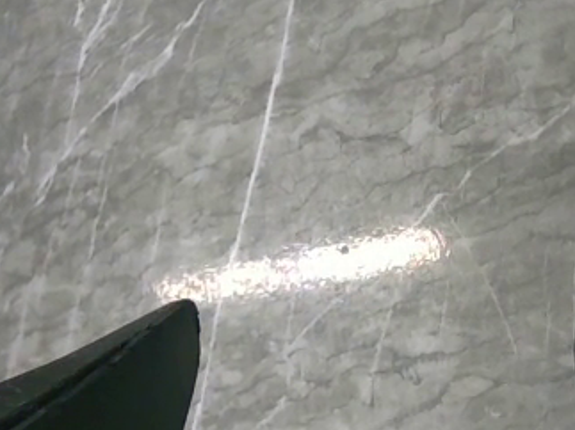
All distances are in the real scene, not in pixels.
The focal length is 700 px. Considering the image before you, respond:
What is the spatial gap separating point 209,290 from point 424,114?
0.395ft

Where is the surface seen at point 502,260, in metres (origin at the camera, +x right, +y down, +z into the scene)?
(0.082, 0.017, 0.260)

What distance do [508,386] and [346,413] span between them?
0.219 feet

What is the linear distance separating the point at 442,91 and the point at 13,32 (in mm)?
228

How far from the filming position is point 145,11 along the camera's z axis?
13.71 inches

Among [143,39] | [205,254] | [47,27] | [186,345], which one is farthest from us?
[47,27]

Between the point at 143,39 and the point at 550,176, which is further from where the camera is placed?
the point at 143,39

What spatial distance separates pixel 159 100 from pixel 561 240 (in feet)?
0.63

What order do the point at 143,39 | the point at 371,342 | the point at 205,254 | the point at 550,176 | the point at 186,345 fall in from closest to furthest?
the point at 186,345, the point at 550,176, the point at 371,342, the point at 205,254, the point at 143,39

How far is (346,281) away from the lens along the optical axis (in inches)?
11.30

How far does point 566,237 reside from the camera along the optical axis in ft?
0.82

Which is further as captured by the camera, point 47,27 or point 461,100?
point 47,27

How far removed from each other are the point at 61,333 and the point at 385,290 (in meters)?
0.16

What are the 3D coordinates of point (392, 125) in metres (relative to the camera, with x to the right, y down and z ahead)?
(0.043, -0.037, 0.286)

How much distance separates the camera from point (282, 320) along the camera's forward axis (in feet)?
0.98

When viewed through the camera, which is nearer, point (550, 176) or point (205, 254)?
point (550, 176)

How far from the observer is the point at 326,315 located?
0.948 ft

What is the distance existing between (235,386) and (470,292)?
0.358 feet

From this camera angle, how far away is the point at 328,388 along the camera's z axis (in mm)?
285

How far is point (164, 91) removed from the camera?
338 millimetres

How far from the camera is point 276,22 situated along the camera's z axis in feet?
1.04

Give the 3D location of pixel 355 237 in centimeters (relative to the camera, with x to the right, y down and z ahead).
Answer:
(2.8, 0.9, 28.8)

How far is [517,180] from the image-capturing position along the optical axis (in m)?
0.26
